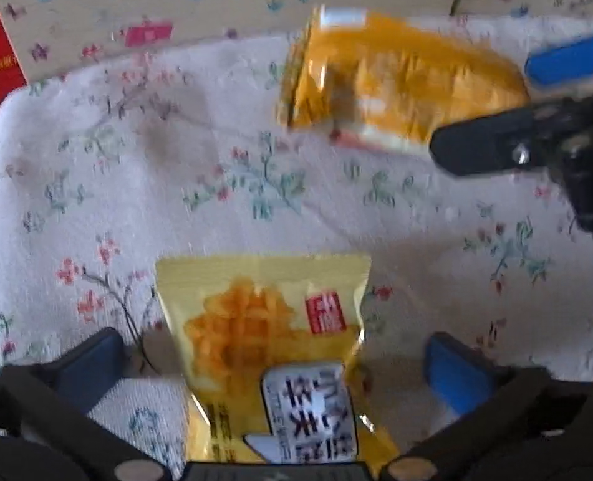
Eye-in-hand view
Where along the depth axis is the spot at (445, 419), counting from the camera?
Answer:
6in
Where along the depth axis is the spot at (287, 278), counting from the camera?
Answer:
6in
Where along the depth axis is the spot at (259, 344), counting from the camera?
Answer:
5in
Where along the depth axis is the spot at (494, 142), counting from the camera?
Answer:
5in
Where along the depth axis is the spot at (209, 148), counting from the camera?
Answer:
8in
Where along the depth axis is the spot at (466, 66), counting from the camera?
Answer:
7in
